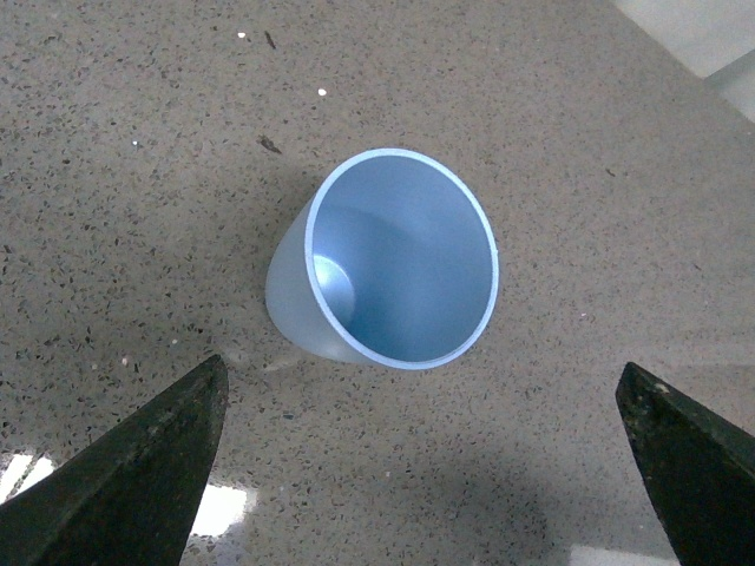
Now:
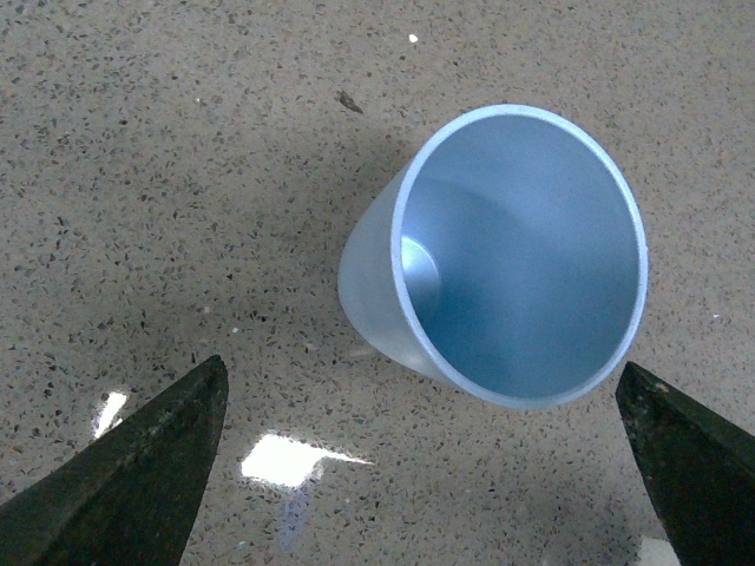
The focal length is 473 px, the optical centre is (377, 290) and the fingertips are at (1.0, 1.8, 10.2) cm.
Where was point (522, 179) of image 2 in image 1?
[407, 204]
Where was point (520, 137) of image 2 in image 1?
[400, 172]
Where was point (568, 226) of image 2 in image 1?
[444, 237]
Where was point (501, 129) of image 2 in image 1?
[385, 166]
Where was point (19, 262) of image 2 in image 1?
out of view
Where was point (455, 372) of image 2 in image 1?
[367, 349]
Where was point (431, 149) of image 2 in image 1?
[330, 183]
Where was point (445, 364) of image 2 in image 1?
[358, 345]
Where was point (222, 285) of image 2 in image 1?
[161, 303]
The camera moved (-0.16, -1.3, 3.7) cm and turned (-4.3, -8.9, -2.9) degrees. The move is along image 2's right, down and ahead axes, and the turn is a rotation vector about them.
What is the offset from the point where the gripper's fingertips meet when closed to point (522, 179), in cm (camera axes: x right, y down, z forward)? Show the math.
Match in image 1: (407, 204)
Lens distortion: small
Without the rotation = (407, 204) rotated by (4.3, 8.9, 2.9) degrees = (489, 168)
Parallax in x = 489 − 522 = -33 px
Pixels from centre = 489 − 377 = 112 px
Depth = (focal length × move right − pixels from centre × move ahead) ÷ parallax = (473 × (-0.16) − 112 × 3.7) ÷ (-33) = (-75.68 − 414.4) ÷ (-33) = -490.08 ÷ (-33) = 14.9 cm
Right of the camera = (x − centre x) × depth ÷ focal length = (522 − 377) × 14.9 ÷ 473 = 4.6 cm
Down from the camera = (y − centre y) × depth ÷ focal length = (179 − 290) × 14.9 ÷ 473 = -3.5 cm
From the fingertips = (right, down, depth) − fingertips = (4.6, -3.5, 14.9) − (1.0, 1.8, 10.2) = (3.6, -5.3, 4.7) cm
Is that point where the fingertips would close? no
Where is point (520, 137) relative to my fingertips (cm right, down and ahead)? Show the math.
Match in image 1: (400, 172)
Lens distortion: small
Without the rotation = (400, 172) rotated by (4.3, 8.9, 2.9) degrees = (483, 134)
Parallax in x = 483 − 520 = -37 px
Pixels from centre = 483 − 377 = 106 px
Depth = (focal length × move right − pixels from centre × move ahead) ÷ parallax = (473 × (-0.16) − 106 × 3.7) ÷ (-37) = (-75.68 − 392.2) ÷ (-37) = -467.88 ÷ (-37) = 12.6 cm
Right of the camera = (x − centre x) × depth ÷ focal length = (520 − 377) × 12.6 ÷ 473 = 3.8 cm
Down from the camera = (y − centre y) × depth ÷ focal length = (137 − 290) × 12.6 ÷ 473 = -4.1 cm
From the fingertips = (right, down, depth) − fingertips = (3.8, -4.1, 12.6) − (1.0, 1.8, 10.2) = (2.8, -5.9, 2.4) cm
Is that point where the fingertips would close? no
